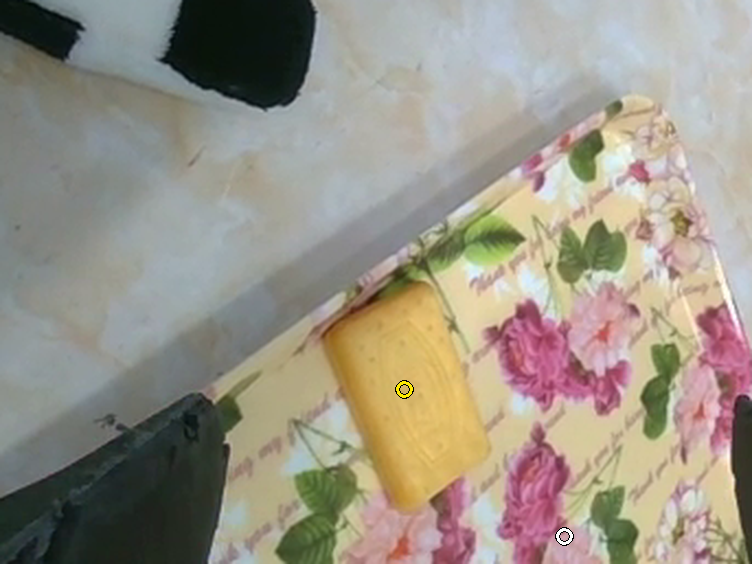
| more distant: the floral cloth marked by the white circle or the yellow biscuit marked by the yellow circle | floral cloth |
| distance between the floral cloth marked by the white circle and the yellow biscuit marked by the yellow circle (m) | 0.089 |
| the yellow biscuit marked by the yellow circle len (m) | 0.056 |
